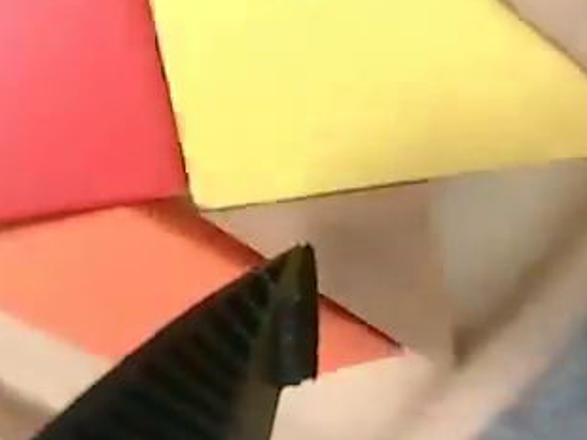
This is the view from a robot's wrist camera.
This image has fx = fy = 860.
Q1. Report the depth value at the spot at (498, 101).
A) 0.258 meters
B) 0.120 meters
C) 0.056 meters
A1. B

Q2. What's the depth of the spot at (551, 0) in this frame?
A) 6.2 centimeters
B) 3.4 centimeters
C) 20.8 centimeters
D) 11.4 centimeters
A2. D

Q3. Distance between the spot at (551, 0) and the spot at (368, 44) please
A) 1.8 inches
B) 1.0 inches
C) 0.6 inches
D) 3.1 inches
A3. B

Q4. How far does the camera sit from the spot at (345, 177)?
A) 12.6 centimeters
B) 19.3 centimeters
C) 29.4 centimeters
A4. A

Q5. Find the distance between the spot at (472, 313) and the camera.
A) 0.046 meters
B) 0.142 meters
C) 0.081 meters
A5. B

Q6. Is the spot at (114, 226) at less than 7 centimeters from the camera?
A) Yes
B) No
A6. B

